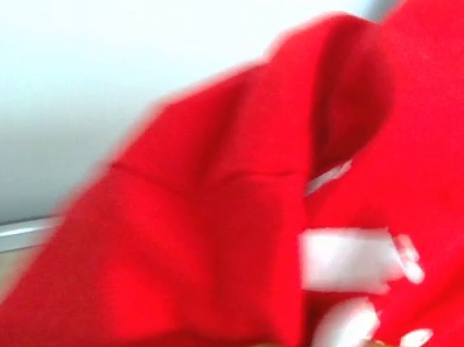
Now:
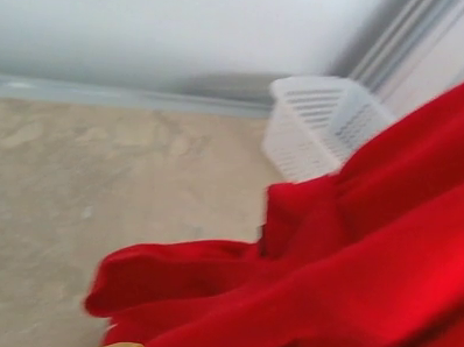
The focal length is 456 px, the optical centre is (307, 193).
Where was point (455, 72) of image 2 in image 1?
hidden
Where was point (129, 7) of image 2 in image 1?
[90, 133]
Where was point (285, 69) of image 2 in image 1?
hidden
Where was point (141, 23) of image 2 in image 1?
[105, 145]
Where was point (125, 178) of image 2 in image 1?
hidden
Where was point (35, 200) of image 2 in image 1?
out of view
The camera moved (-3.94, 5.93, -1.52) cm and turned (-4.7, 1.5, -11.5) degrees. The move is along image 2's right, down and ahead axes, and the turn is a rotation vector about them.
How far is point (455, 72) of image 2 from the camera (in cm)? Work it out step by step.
Match in image 1: hidden, so can't triangulate
Depth by eye ~ 75.7 cm
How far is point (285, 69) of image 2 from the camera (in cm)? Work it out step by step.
Match in image 1: hidden, so can't triangulate
Depth by eye ~ 83.7 cm
